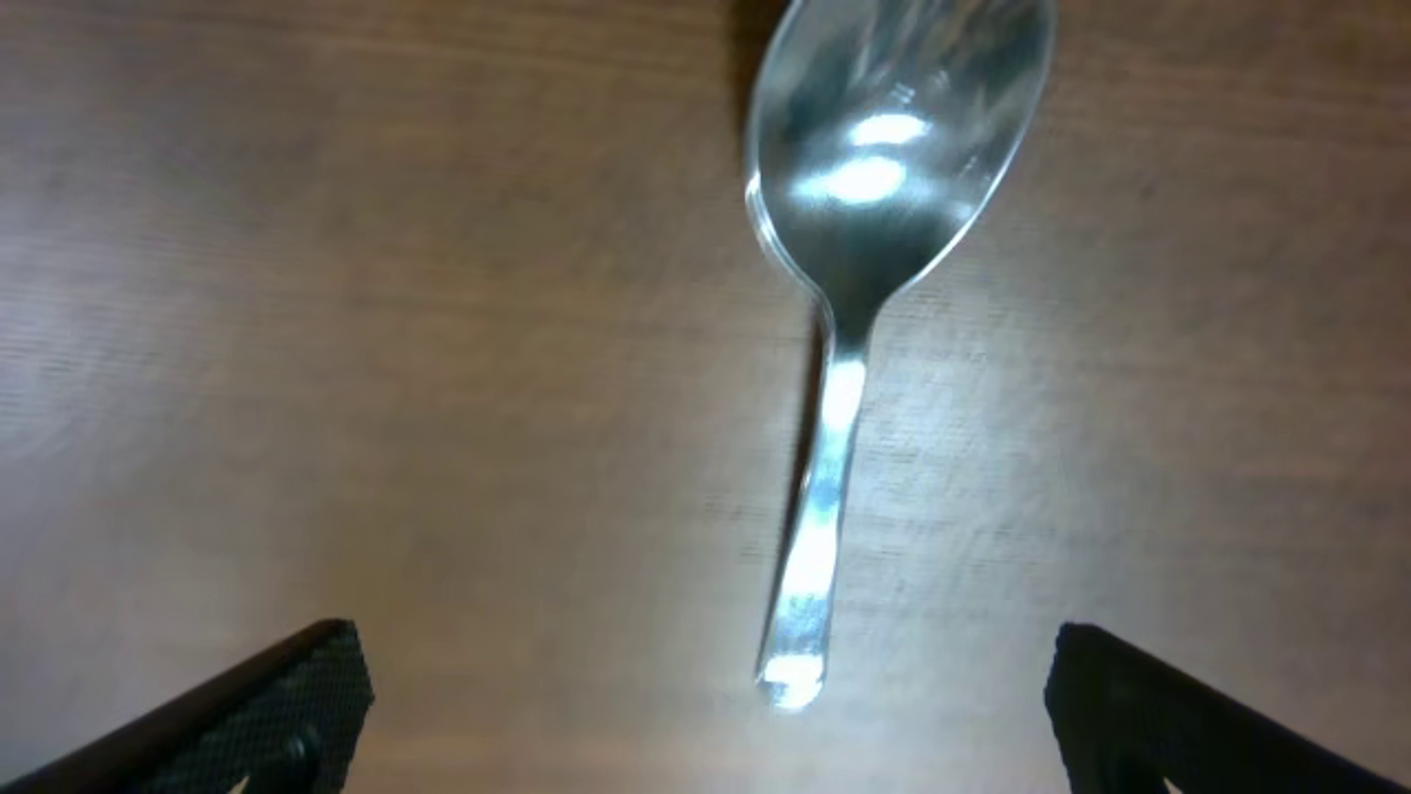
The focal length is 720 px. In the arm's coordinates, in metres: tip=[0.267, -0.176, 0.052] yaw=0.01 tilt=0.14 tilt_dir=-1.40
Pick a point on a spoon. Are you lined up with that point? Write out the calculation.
Spoon: pixel (898, 84)
Where the gripper would land: (693, 399)
Offset right in the picture ≈ 0.032 m
Offset up in the picture ≈ 0.063 m
Picture right, in the arm's axes = (cos(yaw), sin(yaw)) = (cos(0.01), sin(0.01)) = (1.000, 0.010)
Picture up, in the arm's axes = (-sin(yaw), cos(yaw)) = (-0.010, 1.000)
Move = offset right × picture right + offset up × picture up = 0.032 × (1.000, 0.010) + 0.063 × (-0.010, 1.000) = (0.031, 0.063) m
Goal = tip + move = (0.267, -0.176) + (0.031, 0.063) = (0.298, -0.113) m
Length of the move = √(0.031² + 0.063²) = 0.070 m
Lined up (within 0.02 m)? 0.070 ≥ 0.02, so no
